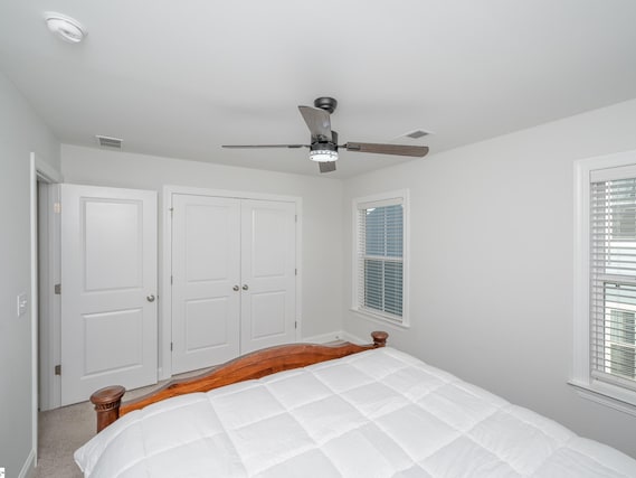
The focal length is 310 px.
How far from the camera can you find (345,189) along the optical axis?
454cm

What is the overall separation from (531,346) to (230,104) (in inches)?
114

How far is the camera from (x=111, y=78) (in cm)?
178

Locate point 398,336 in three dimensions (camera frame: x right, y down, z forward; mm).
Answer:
(965, 1159, 3631)

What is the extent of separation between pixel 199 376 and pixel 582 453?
1853mm

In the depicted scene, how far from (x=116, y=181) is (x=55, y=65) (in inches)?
69.4

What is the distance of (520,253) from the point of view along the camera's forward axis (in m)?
2.48

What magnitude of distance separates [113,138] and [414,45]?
2.63 metres

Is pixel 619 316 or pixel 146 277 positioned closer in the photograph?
pixel 619 316

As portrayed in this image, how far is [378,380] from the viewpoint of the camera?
178 centimetres

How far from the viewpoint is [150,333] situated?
3.30 m

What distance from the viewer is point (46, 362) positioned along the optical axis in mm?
2872

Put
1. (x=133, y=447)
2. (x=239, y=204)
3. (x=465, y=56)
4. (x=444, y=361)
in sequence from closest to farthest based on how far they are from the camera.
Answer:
(x=133, y=447) < (x=465, y=56) < (x=444, y=361) < (x=239, y=204)

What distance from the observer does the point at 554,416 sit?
2.24 metres

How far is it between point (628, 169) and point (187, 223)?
388 centimetres

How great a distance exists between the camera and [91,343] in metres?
3.04

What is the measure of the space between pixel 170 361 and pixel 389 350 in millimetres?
2562

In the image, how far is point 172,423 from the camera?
53.0 inches

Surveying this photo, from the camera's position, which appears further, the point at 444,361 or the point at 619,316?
the point at 444,361

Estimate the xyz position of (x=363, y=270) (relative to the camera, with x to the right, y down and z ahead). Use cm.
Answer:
(65, 44, 431)

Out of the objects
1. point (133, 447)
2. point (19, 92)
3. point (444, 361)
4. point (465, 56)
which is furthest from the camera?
point (444, 361)

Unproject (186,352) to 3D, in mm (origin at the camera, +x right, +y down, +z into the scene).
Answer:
(-1487, 1280, 3560)

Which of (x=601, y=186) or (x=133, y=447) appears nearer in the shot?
(x=133, y=447)
